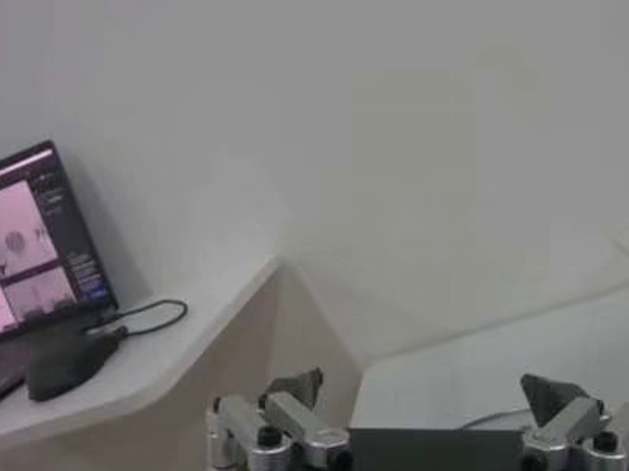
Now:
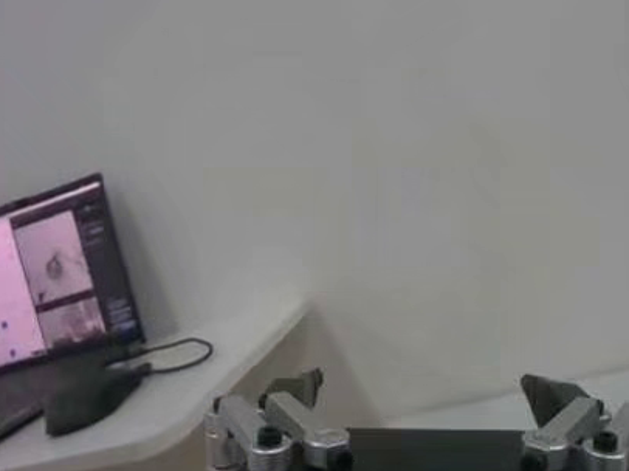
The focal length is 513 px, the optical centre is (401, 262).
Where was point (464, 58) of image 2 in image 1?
[415, 1]
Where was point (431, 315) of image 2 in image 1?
[399, 261]
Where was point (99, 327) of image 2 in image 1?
[70, 296]
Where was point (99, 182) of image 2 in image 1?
[52, 149]
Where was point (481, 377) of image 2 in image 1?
[450, 317]
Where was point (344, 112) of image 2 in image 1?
[299, 63]
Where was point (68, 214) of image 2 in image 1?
[23, 184]
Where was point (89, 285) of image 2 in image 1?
[53, 255]
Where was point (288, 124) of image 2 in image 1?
[243, 79]
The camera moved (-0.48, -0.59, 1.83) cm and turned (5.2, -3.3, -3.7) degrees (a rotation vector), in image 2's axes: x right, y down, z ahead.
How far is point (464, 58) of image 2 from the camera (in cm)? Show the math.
In image 1: (415, 1)
Lens distortion: small
Corrected for the turn = (415, 1) rotated by (-5.2, 3.3, 3.7) degrees = (458, 59)
Shift in x = 458 − 464 = -6 px, too small to triangulate
Estimated depth ≈ 63.9 cm
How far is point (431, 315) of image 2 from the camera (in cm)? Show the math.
In image 1: (399, 261)
Lens distortion: small
Corrected for the turn = (399, 261) rotated by (-5.2, 3.3, 3.7) degrees = (427, 309)
Shift in y = 309 − 315 = -6 px, too small to triangulate
Estimated depth ≈ 70.4 cm
